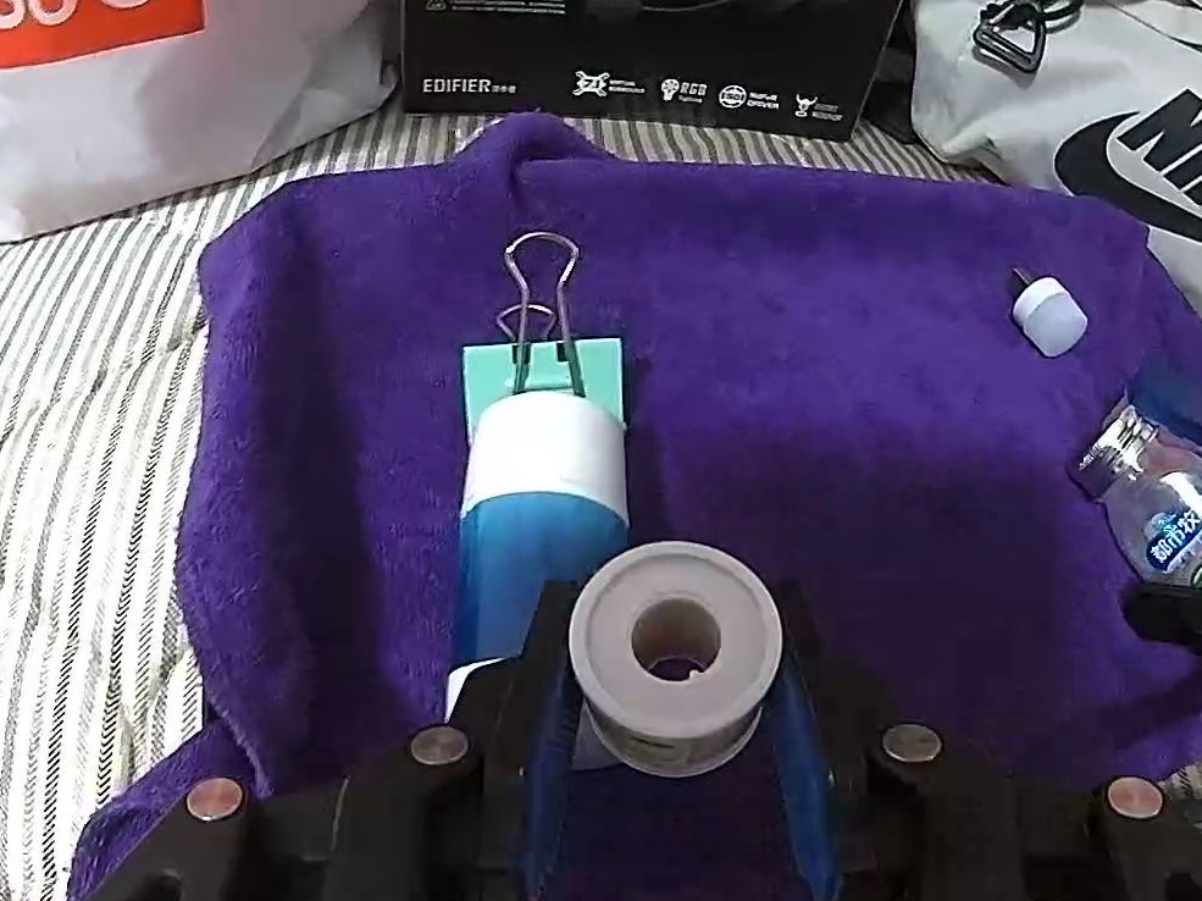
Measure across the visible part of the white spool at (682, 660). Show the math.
Real span ≈ 2.8 cm
Edges: (570, 660), (784, 660)
Span in pixels = 784 − 570 = 214 px
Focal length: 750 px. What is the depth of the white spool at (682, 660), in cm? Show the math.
Depth = focal length × real span / span in pixels = 750 × 2.8 / 214 = 9.8 cm
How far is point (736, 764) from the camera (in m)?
0.151
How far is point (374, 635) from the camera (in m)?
0.154
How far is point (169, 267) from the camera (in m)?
0.218
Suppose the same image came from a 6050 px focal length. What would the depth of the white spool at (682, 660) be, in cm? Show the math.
Depth = focal length × real span / span in pixels = 6050 × 2.8 / 214 = 79.2 cm
